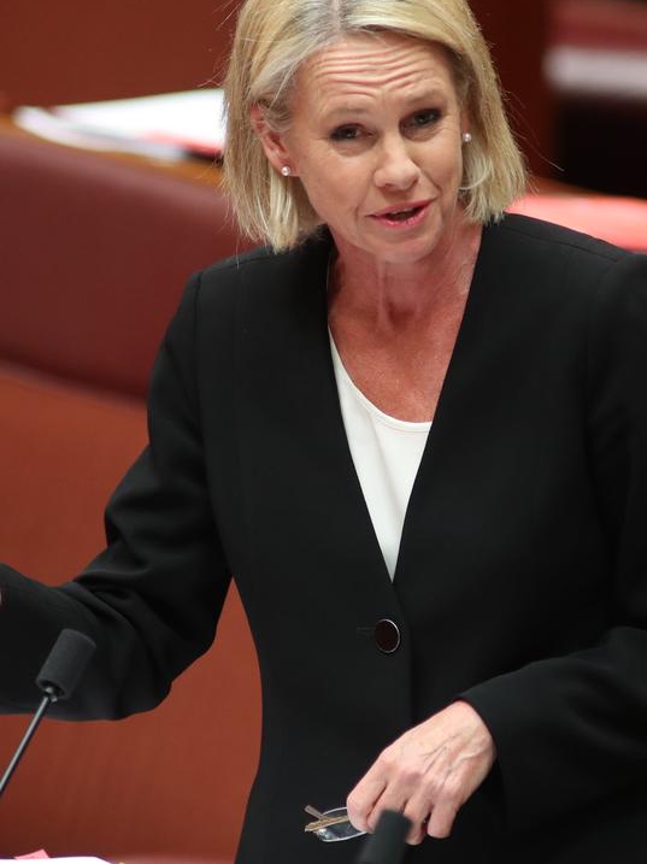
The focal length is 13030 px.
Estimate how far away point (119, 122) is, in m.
11.489
